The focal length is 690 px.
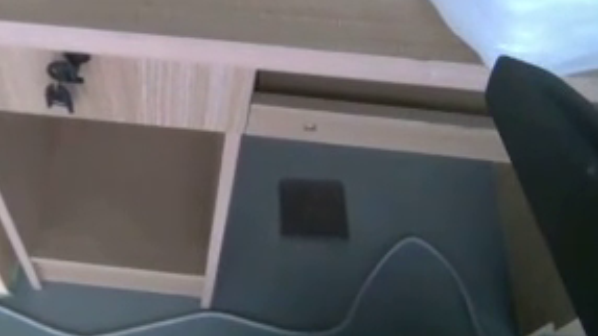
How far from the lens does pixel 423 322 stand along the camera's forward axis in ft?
3.774

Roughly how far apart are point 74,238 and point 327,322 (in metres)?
0.412

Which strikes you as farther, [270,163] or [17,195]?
[270,163]

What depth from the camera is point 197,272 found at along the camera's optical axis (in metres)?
0.995

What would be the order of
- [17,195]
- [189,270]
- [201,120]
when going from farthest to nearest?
[189,270], [17,195], [201,120]

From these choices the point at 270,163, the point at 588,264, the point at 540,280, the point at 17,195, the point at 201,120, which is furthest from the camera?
the point at 270,163

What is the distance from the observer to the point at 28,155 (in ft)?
2.841

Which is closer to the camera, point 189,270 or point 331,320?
point 189,270

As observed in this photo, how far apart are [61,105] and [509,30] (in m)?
0.328

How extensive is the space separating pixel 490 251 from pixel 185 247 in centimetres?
52.2

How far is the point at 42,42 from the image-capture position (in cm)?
47.3

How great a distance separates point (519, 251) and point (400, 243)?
176mm

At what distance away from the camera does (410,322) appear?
1.146 m

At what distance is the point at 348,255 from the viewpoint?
3.881ft

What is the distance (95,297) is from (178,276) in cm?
17.2

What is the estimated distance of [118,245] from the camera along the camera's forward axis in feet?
3.236

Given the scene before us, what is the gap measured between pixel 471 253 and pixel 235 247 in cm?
38.7

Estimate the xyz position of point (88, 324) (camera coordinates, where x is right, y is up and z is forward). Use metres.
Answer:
(-0.324, -0.245, 1.046)

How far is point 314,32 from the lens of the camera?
1.636ft

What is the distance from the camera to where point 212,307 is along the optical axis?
3.598 feet

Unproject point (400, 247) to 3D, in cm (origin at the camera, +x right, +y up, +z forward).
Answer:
(15.7, -13.0, 120.7)

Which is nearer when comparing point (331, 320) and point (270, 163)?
point (331, 320)

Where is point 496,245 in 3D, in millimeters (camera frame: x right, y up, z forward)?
(314, -126, 1242)
